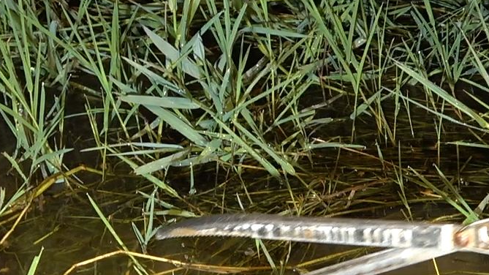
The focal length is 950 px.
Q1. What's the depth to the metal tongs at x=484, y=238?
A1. ~48 centimeters.

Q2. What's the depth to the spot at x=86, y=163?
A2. ~67 centimeters.

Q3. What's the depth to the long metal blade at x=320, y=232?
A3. ~49 centimeters.

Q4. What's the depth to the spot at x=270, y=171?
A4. ~62 centimeters.

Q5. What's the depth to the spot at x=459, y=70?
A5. ~67 centimeters.

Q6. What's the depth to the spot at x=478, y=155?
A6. ~65 centimeters.

